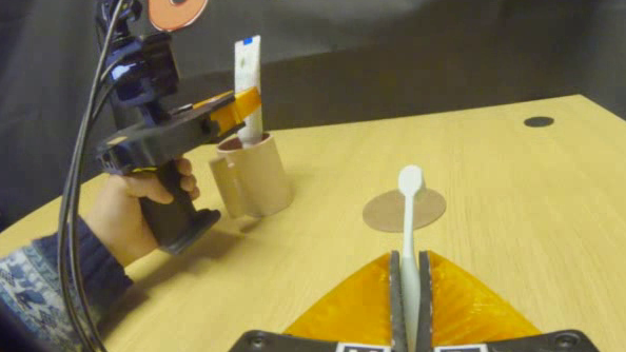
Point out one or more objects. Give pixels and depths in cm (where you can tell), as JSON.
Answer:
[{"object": "cup", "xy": [252, 178], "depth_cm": 41.7}, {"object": "toothbrush", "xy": [408, 231]}, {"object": "desktop", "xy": [603, 242], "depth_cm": 20.5}]

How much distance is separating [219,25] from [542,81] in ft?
2.57

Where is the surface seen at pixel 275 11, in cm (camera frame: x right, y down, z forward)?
(-10.8, -41.1, 68.3)

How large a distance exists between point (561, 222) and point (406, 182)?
19.6cm

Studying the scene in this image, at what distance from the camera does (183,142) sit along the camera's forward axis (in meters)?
0.28

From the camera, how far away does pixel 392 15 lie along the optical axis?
0.57m

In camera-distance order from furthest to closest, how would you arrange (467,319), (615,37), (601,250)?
1. (615,37)
2. (601,250)
3. (467,319)

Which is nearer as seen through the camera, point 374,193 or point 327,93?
point 374,193

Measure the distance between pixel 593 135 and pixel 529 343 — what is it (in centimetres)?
47.4

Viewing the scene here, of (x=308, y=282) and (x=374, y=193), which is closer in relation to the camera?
(x=308, y=282)

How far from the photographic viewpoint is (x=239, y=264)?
1.154 feet

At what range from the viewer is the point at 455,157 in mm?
449

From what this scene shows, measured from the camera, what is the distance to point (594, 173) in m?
0.29

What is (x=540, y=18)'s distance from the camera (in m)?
0.45

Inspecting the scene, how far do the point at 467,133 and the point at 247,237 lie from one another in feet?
1.30

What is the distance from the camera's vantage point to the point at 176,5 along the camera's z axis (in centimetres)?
82.7

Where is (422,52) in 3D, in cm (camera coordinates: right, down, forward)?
(20.9, -27.6, 59.5)

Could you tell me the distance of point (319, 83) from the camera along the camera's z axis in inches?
28.56
